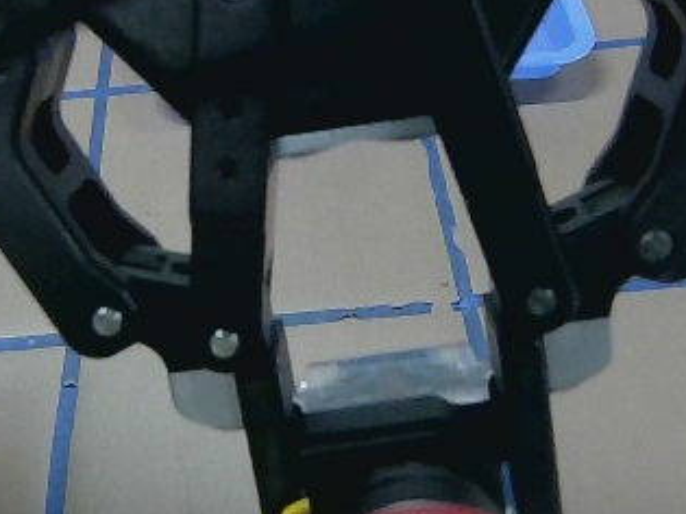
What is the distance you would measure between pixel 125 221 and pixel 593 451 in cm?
41.3

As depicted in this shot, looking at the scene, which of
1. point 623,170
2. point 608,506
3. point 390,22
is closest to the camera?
point 390,22

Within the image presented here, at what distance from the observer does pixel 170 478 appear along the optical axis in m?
0.54

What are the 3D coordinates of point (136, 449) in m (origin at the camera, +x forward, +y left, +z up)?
(0.552, 0.113, -0.105)

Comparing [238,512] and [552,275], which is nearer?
[552,275]

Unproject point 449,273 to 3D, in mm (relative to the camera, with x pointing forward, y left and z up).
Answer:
(628, -66, -10)

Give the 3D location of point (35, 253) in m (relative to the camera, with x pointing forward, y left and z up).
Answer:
(0.159, 0.049, 0.001)

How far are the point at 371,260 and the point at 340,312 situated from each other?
0.151ft

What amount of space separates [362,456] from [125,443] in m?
0.41

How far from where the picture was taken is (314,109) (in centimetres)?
15.1

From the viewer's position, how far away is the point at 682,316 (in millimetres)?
599

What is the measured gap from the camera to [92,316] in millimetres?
164

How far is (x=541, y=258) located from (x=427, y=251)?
19.04 inches

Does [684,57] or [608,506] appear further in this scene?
[608,506]

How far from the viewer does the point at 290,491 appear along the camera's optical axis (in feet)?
0.58

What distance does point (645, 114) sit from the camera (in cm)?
16.5

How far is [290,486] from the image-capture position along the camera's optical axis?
0.18m

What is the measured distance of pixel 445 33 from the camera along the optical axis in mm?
142

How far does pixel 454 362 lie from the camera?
0.20m

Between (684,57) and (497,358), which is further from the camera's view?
(497,358)

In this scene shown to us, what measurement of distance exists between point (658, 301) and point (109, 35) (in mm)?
515

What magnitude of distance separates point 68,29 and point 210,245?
59 mm

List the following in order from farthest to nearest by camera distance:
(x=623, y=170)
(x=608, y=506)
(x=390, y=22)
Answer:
1. (x=608, y=506)
2. (x=623, y=170)
3. (x=390, y=22)
